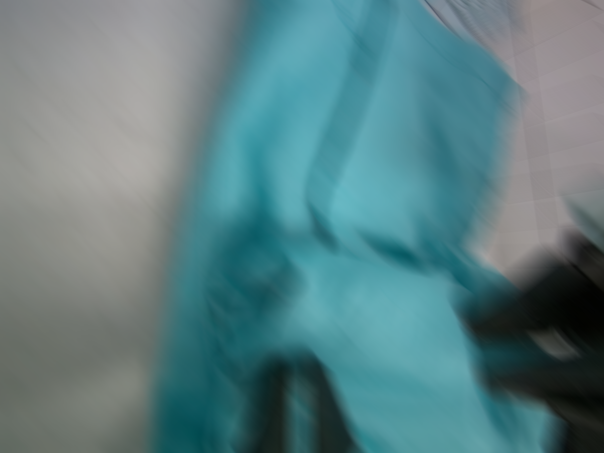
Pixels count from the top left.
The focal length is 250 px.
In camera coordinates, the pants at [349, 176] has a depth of 120 millimetres.
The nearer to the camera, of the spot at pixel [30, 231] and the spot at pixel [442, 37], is the spot at pixel [30, 231].
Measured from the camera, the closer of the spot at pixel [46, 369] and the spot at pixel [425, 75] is the spot at pixel [46, 369].
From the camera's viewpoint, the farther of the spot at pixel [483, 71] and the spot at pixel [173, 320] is the spot at pixel [483, 71].
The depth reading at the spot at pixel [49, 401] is 62 millimetres.
